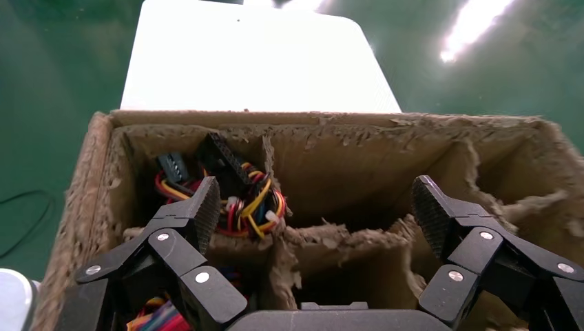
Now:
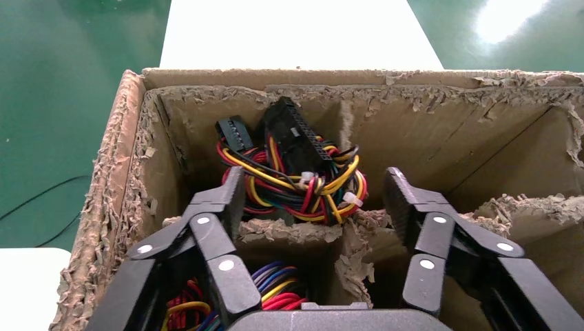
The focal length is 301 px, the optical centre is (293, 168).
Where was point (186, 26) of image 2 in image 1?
[152, 48]
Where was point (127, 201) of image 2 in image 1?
[95, 225]
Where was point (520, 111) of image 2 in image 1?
[432, 145]
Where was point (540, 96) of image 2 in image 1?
[444, 134]
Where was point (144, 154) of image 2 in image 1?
[111, 185]
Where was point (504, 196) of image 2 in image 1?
[408, 216]
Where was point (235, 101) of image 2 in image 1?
[191, 137]
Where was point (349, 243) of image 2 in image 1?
[279, 256]
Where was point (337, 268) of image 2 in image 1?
[270, 277]
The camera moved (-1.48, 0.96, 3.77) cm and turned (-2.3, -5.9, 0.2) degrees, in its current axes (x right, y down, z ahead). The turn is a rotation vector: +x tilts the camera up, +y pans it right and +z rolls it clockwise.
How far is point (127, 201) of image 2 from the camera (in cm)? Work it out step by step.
Same point in image 1: (95, 225)
Lens distortion: small
With the camera's turn undone = (95, 225) rotated by (2.3, 5.9, -0.2) degrees = (138, 210)
Parallax in x = 138 − 127 = 11 px
Pixels from centre = 138 − 293 = -155 px
Depth = (focal length × move right − pixels from centre × move ahead) ÷ parallax = (301 × (-1.48) − (-155) × 3.77) ÷ 11 = (-445.48 − (-584.35)) ÷ 11 = 138.87 ÷ 11 = 12.6 cm
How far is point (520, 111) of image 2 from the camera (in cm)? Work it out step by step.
Same point in image 1: (432, 145)
Lens distortion: small
With the camera's turn undone = (432, 145) rotated by (2.3, 5.9, -0.2) degrees = (472, 131)
Parallax in x = 472 − 520 = -48 px
Pixels from centre = 472 − 293 = 179 px
Depth = (focal length × move right − pixels from centre × move ahead) ÷ parallax = (301 × (-1.48) − 179 × 3.77) ÷ (-48) = (-445.48 − 674.83) ÷ (-48) = -1120.31 ÷ (-48) = 23.3 cm
